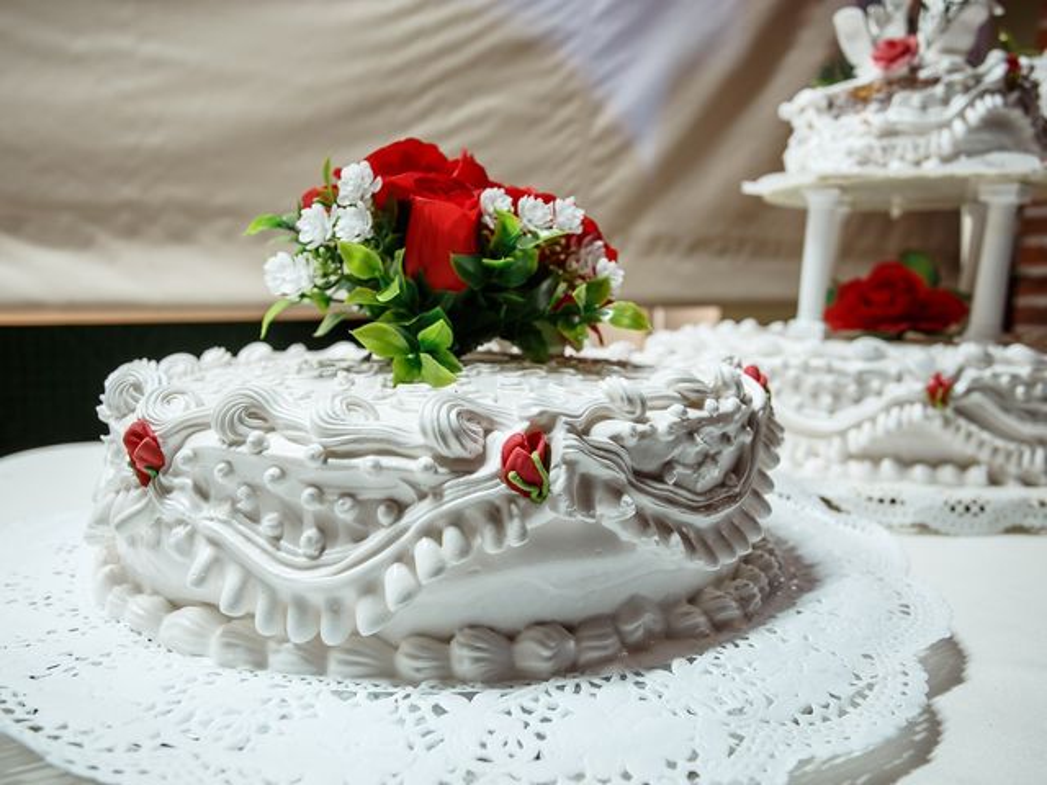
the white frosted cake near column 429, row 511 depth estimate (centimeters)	48.4
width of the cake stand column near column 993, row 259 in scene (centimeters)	2.2
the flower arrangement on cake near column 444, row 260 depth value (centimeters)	57.4
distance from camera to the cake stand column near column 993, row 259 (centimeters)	87.3
